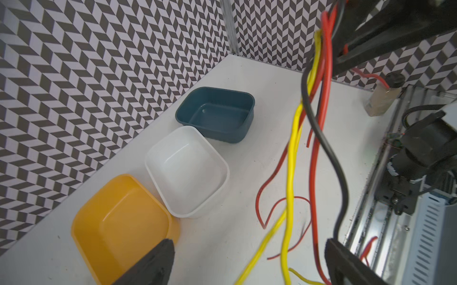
<question>how far in front of the tool tip is the white tray at [185, 167], along the approach
Answer in centimetres. Number only.</question>
<answer>35.7</answer>
<question>Right or left: which way to slide the gripper toward the white tray at [185, 167]?</question>
<answer>left</answer>
